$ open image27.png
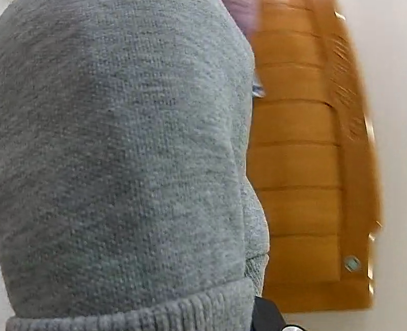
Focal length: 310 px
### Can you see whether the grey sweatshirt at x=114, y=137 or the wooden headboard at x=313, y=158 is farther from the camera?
The wooden headboard

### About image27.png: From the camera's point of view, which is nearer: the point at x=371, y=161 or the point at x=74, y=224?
The point at x=74, y=224

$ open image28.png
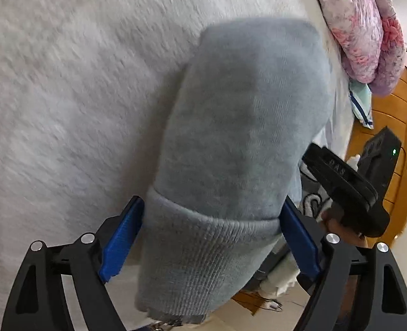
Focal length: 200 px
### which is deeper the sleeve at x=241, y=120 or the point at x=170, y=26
The point at x=170, y=26

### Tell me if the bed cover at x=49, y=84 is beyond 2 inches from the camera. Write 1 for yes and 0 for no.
1

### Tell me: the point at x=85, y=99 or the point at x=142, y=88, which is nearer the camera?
The point at x=85, y=99

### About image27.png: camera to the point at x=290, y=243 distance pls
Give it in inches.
44.6 inches

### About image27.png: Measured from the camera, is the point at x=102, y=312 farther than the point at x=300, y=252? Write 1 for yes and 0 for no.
0

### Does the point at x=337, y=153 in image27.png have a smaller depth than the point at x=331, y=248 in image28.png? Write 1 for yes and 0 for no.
0

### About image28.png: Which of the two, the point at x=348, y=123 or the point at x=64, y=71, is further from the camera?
The point at x=348, y=123

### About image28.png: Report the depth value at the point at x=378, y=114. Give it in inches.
35.2 inches

